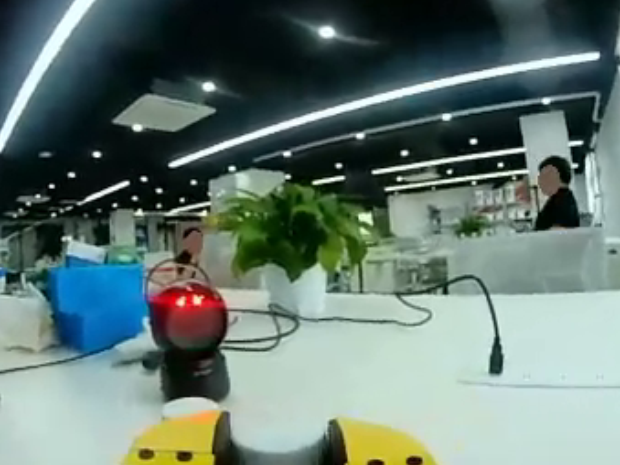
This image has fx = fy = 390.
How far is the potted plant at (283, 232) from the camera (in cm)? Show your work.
Physical size ~ 27.7 cm
Opposite edges: (235, 195), (332, 270)
Size in pixels = sqrt((332 - 235)**2 + (270 - 195)**2) = 123 px
Depth = focal length * physical size / size in pixels = 390 * 27.7 / 123 = 87.8 cm
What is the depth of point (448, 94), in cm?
417.0
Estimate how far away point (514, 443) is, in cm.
24.0
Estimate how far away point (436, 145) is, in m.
4.934
